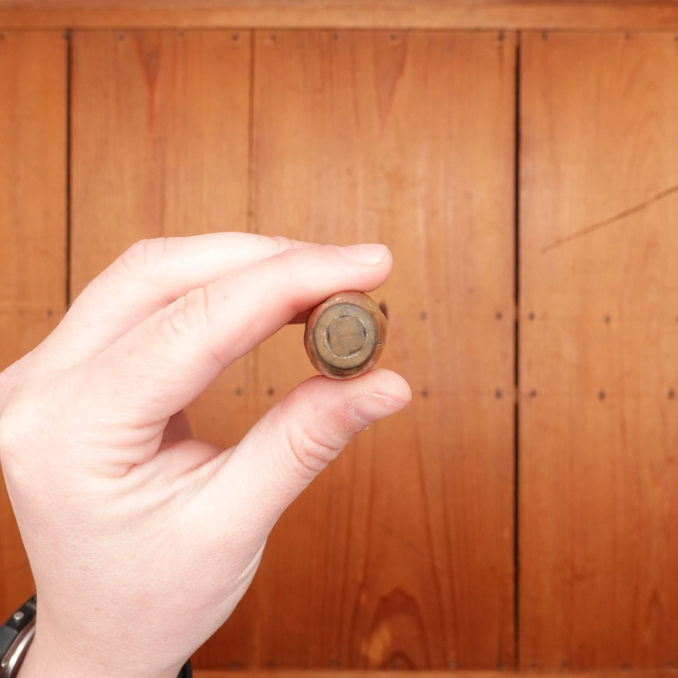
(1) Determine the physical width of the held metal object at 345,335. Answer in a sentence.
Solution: Measured across, the held metal object at 345,335 comes to 2.3 centimetres.
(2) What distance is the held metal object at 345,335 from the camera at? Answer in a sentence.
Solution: The z-distance from the camera to the held metal object at 345,335 is 16.8 centimetres.
